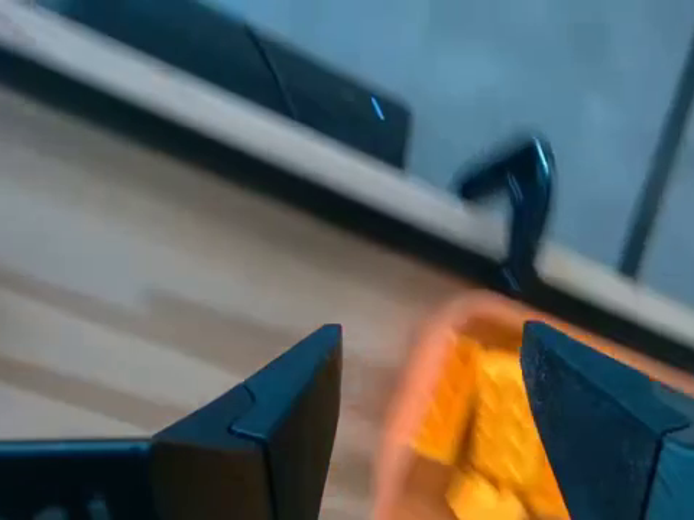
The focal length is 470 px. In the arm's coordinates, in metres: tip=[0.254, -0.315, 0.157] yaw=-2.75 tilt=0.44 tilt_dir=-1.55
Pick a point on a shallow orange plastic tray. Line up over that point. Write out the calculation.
Shallow orange plastic tray: pixel (485, 318)
Going straight down, the gripper lands at: (359, 305)
Gap right in the image: about 0.072 m
Gap up in the image: about -0.007 m
Image right, in the arm's axes = (cos(yaw), sin(yaw)) = (cos(-2.75), sin(-2.75)) = (-0.924, -0.382)
Image up, in the arm's axes = (-sin(yaw), cos(yaw)) = (0.382, -0.924)
Move = gap right * image right + gap up * image up = 0.072 * (-0.924, -0.382) + (-0.007) * (0.382, -0.924) = (-0.069, -0.021) m
New position = tip + move = (0.254, -0.315) + (-0.069, -0.021) = (0.185, -0.336) m
Length of the move = sqrt((-0.069)^2 + (-0.021)^2) = 0.072 m
Lined up to begin with (within 0.02 m)? 0.072 >= 0.02, so no
